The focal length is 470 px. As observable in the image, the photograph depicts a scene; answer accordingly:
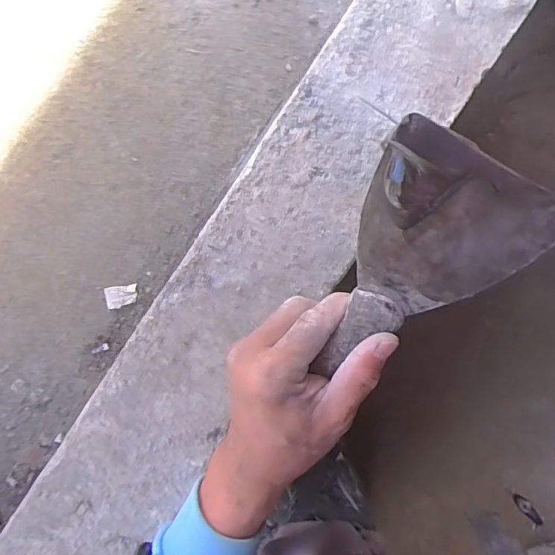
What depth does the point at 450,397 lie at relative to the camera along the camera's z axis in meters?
0.629

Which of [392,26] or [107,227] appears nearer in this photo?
[392,26]

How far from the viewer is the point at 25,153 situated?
0.541 metres

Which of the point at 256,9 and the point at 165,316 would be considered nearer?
the point at 165,316

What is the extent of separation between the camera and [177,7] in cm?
52.3

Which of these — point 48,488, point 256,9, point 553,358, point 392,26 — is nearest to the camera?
point 392,26

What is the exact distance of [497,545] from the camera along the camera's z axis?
0.449 m

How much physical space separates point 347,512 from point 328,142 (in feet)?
1.163

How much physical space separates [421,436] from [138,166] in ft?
1.631

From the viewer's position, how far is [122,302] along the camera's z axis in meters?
0.558

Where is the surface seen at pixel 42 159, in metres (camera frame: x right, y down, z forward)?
(-0.270, -0.136, 0.544)

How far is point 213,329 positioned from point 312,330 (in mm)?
123

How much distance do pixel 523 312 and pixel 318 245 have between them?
0.375 meters

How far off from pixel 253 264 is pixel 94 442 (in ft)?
0.619

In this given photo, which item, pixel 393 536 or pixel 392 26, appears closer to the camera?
pixel 392 26

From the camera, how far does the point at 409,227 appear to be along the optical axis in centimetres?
23.9

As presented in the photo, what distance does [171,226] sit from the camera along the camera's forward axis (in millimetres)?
550

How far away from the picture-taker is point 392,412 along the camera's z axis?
0.630 m

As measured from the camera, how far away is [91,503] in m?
0.381

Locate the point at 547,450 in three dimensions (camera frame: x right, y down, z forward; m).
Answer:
(0.353, 0.225, 0.618)

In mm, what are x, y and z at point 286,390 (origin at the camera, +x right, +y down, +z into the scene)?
(5, 62, 262)

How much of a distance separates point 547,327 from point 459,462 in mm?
212

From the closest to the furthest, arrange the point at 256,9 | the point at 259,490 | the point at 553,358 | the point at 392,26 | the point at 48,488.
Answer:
1. the point at 259,490
2. the point at 392,26
3. the point at 48,488
4. the point at 256,9
5. the point at 553,358
